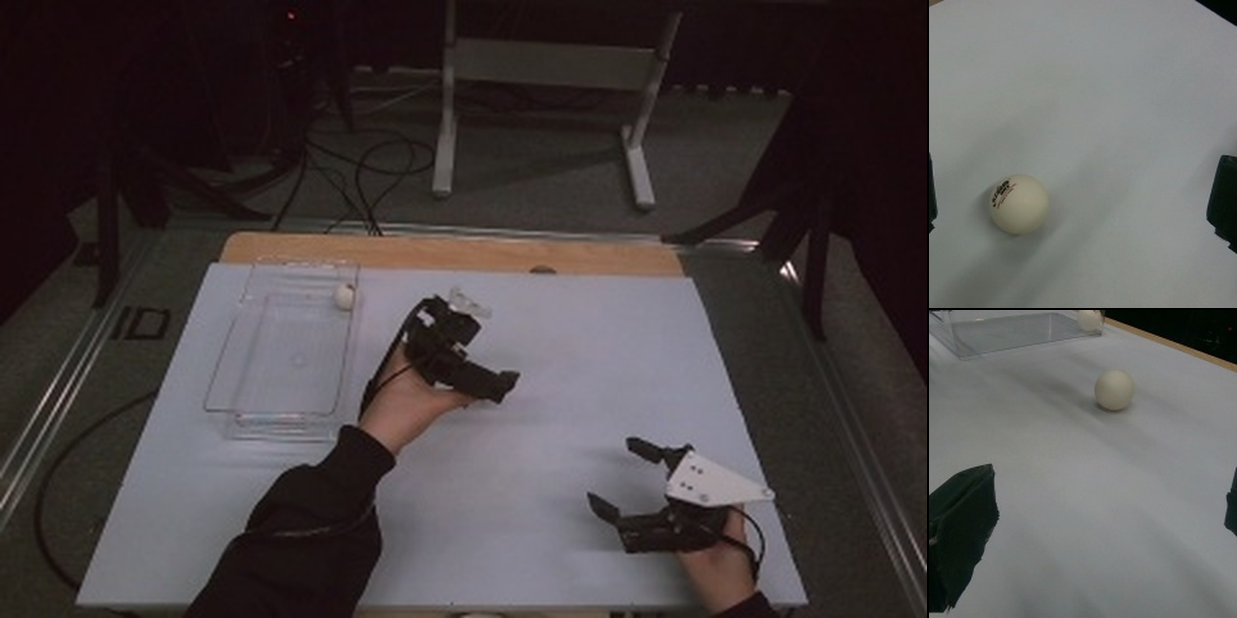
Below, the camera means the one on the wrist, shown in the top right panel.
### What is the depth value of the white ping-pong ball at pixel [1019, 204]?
16.9 centimetres

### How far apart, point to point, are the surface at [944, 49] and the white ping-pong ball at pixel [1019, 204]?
18.3 centimetres

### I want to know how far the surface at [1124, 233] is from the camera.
21.6 centimetres

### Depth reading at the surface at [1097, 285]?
19.4 centimetres

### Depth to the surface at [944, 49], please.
25.3 centimetres

